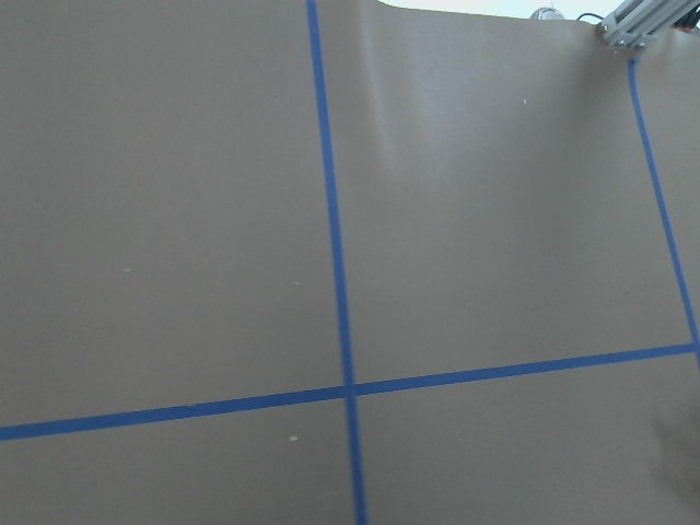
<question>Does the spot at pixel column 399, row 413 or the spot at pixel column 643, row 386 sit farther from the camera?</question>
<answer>spot at pixel column 643, row 386</answer>
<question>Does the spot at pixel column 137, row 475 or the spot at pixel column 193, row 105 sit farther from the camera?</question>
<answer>spot at pixel column 193, row 105</answer>
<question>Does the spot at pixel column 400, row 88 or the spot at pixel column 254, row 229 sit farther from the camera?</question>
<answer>spot at pixel column 400, row 88</answer>
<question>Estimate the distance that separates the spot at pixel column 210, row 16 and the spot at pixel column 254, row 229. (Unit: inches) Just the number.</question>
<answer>8.7</answer>
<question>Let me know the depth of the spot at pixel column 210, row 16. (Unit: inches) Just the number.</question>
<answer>19.7</answer>
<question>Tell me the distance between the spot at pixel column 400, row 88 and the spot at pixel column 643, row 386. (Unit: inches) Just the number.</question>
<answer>15.9</answer>
